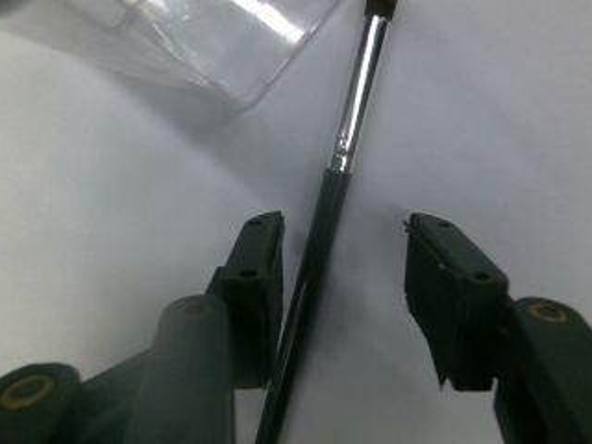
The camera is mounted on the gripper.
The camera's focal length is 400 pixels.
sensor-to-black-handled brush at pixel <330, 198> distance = 11.1 centimeters
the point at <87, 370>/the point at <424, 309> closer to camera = the point at <424, 309>
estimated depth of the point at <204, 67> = 11.2 centimeters
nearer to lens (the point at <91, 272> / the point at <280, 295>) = the point at <280, 295>
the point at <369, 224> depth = 11.7 centimeters
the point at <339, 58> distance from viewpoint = 10.9 centimeters
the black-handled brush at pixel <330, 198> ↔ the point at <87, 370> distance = 9.8 centimeters
